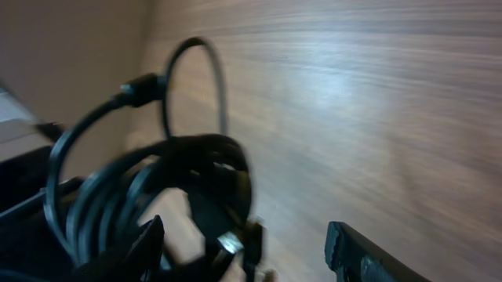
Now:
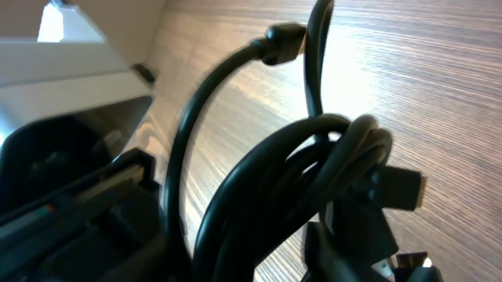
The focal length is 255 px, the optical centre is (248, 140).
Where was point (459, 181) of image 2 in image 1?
[377, 156]
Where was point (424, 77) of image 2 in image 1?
[341, 68]
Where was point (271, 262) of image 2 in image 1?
hidden
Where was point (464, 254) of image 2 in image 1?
[389, 220]
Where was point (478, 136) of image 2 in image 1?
[386, 113]
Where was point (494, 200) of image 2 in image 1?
[403, 168]
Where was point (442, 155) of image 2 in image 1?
[362, 135]
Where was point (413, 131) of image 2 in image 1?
[339, 118]
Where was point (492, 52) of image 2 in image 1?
[386, 38]
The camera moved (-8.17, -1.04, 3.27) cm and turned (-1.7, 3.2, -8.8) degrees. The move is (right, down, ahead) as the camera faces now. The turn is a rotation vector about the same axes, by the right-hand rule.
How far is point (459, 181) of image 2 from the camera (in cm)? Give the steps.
In image 1: (377, 156)
Lens distortion: small
With the camera's turn undone = (377, 156) rotated by (1.7, -3.2, 8.8) degrees = (356, 166)
Shift in x = 356 - 459 = -103 px
Pixels from centre = 356 - 248 = 108 px
Depth = (focal length × move right - pixels from centre × move ahead) / shift = (255 × (-8.17) - 108 × 3.27) / (-103) = (-2083.35 - 353.16) / (-103) = -2436.51 / (-103) = 23.7 cm
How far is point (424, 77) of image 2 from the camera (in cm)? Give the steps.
In image 1: (341, 68)
Lens distortion: small
With the camera's turn undone = (341, 68) rotated by (1.7, -3.2, 8.8) degrees = (336, 75)
Shift in x = 336 - 424 = -88 px
Pixels from centre = 336 - 248 = 88 px
Depth = (focal length × move right - pixels from centre × move ahead) / shift = (255 × (-8.17) - 88 × 3.27) / (-88) = (-2083.35 - 287.76) / (-88) = -2371.11 / (-88) = 26.9 cm
